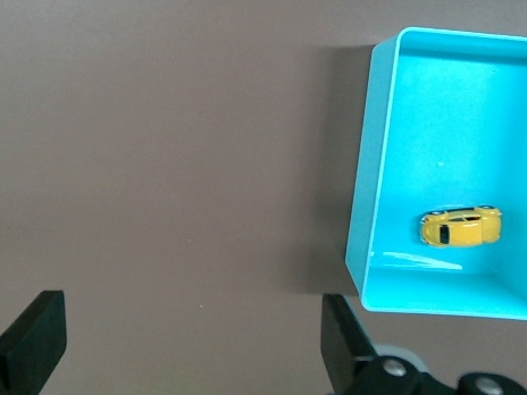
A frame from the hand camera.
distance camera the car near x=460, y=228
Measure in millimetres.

564 mm.

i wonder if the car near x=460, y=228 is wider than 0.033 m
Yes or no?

Yes.

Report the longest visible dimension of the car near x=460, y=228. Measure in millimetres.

104 mm.

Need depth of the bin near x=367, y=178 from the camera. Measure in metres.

0.532 m.

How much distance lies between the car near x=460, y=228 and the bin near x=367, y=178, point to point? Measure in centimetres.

15.2 cm.

